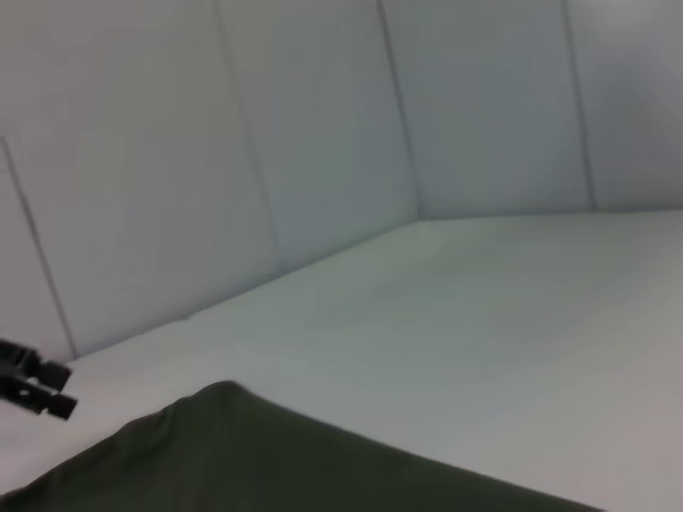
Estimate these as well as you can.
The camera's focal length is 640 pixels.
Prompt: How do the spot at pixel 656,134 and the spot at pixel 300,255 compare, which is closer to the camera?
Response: The spot at pixel 656,134

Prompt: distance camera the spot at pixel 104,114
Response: About 944 mm

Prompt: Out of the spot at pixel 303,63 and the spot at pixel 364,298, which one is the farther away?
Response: The spot at pixel 303,63

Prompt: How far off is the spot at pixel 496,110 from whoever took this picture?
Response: About 1184 mm

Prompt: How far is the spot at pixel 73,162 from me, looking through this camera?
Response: About 917 mm

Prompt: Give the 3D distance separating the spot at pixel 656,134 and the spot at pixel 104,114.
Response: About 825 mm

